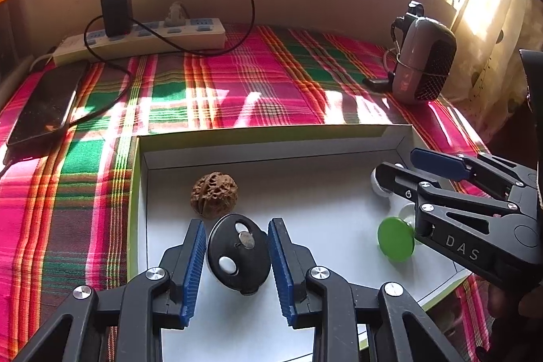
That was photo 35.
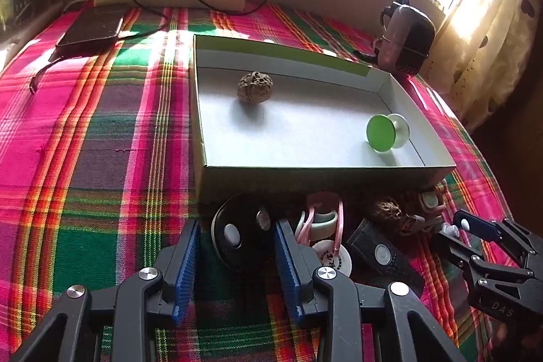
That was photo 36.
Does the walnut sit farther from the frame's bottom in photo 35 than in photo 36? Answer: no
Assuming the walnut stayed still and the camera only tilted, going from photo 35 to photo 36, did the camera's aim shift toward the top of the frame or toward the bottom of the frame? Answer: toward the bottom of the frame
